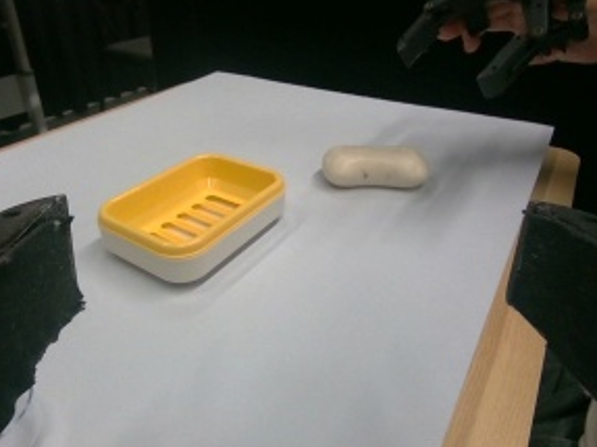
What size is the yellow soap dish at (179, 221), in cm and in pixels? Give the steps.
Actual size ≈ 13.6 cm
Edge pixels: (119, 256), (279, 176)
Size in the image = √((279 − 119)² + (256 − 176)²) = 179 px
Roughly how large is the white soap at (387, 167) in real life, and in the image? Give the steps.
Actual size ≈ 9.1 cm
Edge pixels: (323, 167), (427, 167)
Size in the image = 427 − 323 = 104 px
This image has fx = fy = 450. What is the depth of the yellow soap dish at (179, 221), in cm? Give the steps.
Distance from the camera = focal length × actual size / size in the image = 450 × 13.6 / 179 = 34.2 cm
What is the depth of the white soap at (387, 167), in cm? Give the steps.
Distance from the camera = focal length × actual size / size in the image = 450 × 9.1 / 104 = 39.4 cm
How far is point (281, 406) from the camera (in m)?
0.224
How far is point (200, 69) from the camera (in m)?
1.443
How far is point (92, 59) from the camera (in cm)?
226.6
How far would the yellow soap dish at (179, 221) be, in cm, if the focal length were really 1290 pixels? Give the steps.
Distance from the camera = focal length × actual size / size in the image = 1290 × 13.6 / 179 = 98.0 cm
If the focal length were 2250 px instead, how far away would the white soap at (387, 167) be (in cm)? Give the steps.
Distance from the camera = focal length × actual size / size in the image = 2250 × 9.1 / 104 = 196.9 cm
